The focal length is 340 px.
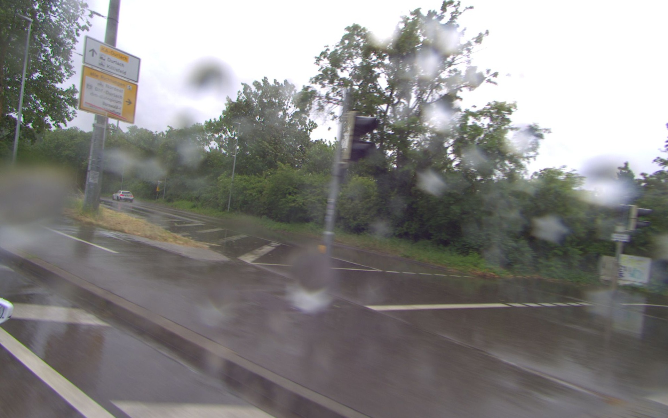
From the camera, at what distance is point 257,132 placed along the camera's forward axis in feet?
120

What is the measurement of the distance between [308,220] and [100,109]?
14392 mm

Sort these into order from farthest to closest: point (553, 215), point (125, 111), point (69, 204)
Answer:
point (69, 204) > point (553, 215) > point (125, 111)

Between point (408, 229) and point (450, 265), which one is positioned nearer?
point (450, 265)

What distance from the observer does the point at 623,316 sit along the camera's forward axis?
15028mm

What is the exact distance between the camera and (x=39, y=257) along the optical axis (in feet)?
19.3

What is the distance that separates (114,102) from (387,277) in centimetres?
1481

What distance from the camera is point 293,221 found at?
25.6 metres

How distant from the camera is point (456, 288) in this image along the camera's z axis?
16.3 m

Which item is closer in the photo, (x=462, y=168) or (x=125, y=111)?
(x=125, y=111)

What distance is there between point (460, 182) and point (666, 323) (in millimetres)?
10118

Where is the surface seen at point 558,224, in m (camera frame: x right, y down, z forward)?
(10.18, 0.29, 15.68)

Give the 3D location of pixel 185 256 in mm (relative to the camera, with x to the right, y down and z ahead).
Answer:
(-3956, 976, 9032)

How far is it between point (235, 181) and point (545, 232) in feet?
84.0

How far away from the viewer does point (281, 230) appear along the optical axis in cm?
2379

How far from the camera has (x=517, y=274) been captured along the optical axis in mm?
14813

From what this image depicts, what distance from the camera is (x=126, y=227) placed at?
12.3 m

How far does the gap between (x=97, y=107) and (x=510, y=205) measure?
19.1 meters

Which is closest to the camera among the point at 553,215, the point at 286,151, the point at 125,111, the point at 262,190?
the point at 125,111

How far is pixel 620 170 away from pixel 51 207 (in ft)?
104

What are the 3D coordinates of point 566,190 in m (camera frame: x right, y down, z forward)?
(10.01, -1.19, 14.90)

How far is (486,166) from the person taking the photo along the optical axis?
14218 millimetres

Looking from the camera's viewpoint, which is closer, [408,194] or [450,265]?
[450,265]
